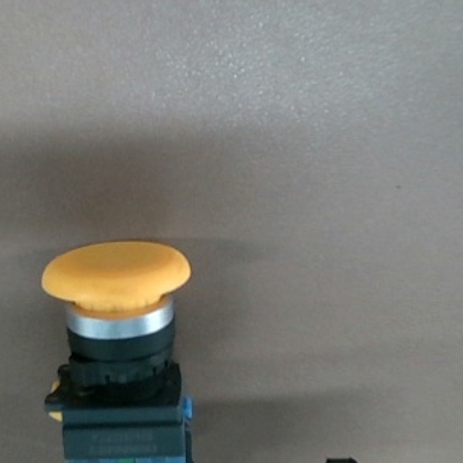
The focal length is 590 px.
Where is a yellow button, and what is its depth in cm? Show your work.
Location: (111, 276)
Edges: (41, 284), (189, 270)
Size in the image = √((189 - 41)² + (284 - 270)²) = 149 px
Real size ≈ 3.9 cm
Depth = focal length · real size / size in the image = 590 · 3.9 / 149 = 15.4 cm
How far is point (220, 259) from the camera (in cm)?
17.7
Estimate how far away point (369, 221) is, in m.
0.18
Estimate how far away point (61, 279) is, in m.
0.15
